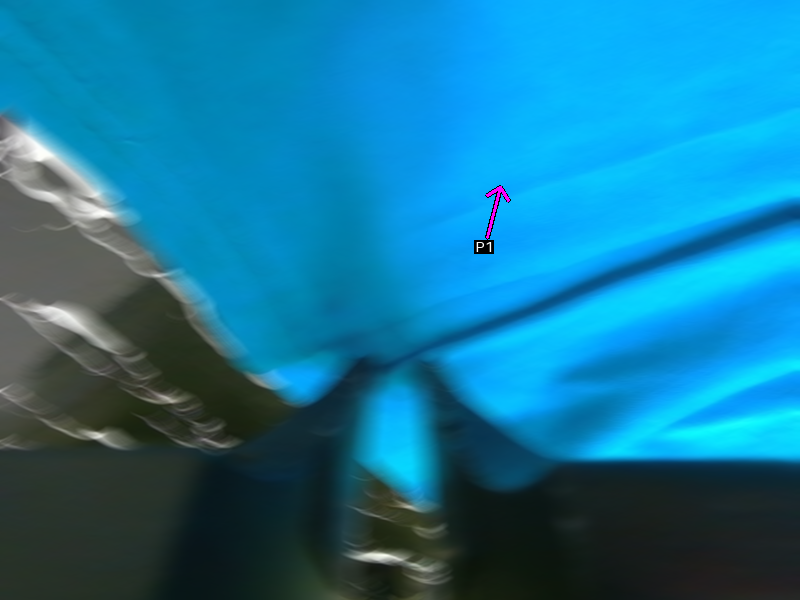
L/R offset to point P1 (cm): 2.3 to the right
